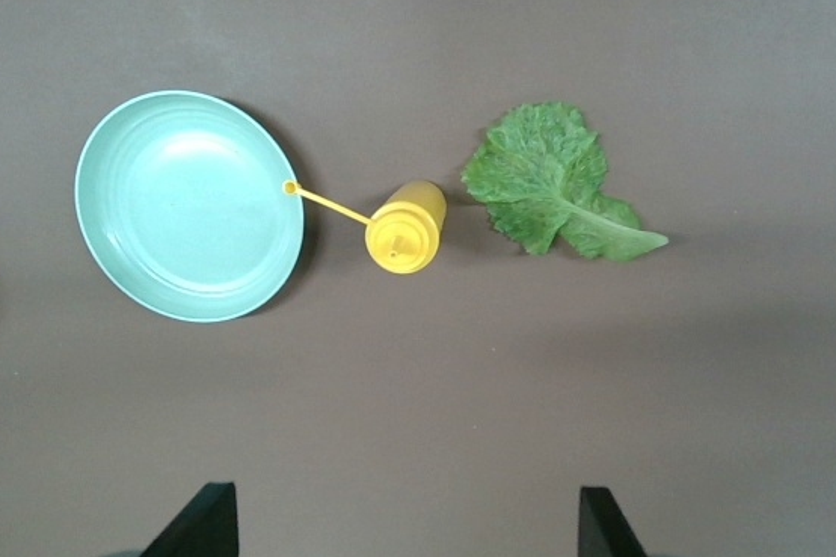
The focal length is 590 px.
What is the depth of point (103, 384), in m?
0.575
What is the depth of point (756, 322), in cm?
52.6
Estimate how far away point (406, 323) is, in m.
0.543
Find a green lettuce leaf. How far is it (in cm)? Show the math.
Pixel: (547, 180)
Opposite edges: (501, 116), (594, 257)
Span in pixels = sqrt((594 - 501)^2 + (257 - 116)^2) = 169 px
Physical span: about 14.1 cm
Depth = focal length * physical span / span in pixels = 590 * 14.1 / 169 = 49.2 cm
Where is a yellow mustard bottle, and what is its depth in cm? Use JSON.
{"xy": [408, 225], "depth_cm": 36.5}
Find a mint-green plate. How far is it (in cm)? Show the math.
Pixel: (190, 207)
Opposite edges: (103, 120), (275, 291)
Span in pixels = sqrt((275 - 103)^2 + (291 - 120)^2) = 243 px
Physical span: about 19.7 cm
Depth = focal length * physical span / span in pixels = 590 * 19.7 / 243 = 47.8 cm
